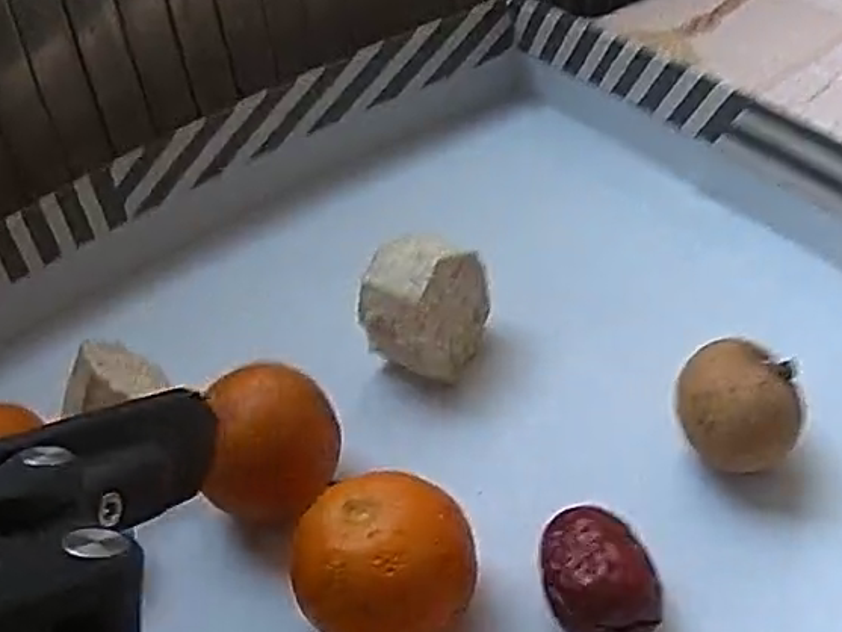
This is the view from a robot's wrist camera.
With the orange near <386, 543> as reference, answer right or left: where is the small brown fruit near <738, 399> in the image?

right

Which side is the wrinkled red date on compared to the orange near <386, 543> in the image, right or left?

right

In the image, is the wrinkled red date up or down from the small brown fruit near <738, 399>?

down

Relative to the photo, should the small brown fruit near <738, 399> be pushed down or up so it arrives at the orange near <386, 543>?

down

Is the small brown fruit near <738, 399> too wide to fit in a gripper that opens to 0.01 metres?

Yes

